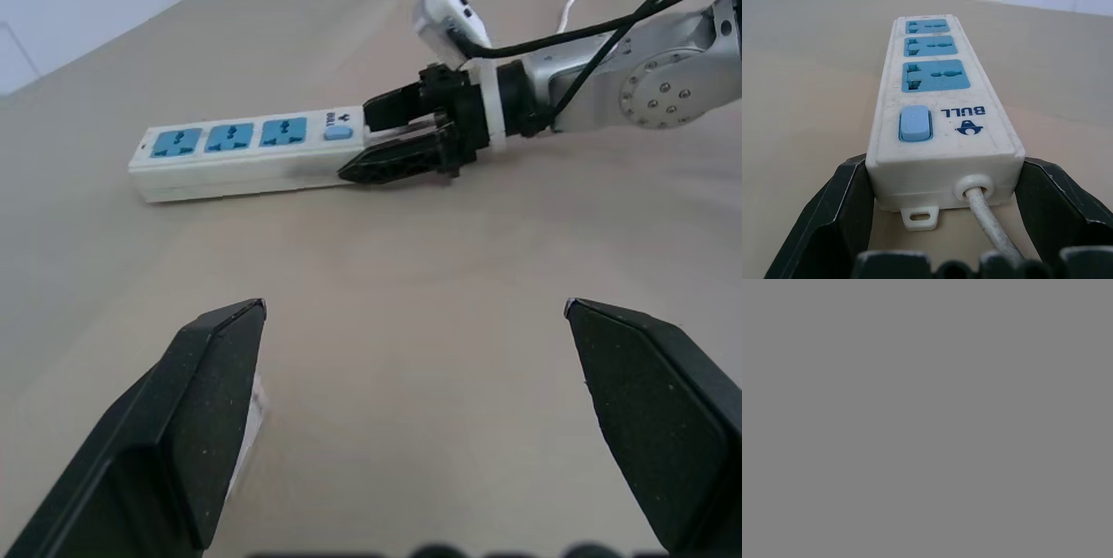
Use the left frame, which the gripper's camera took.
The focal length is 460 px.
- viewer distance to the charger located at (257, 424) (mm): 222
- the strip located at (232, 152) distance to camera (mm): 330
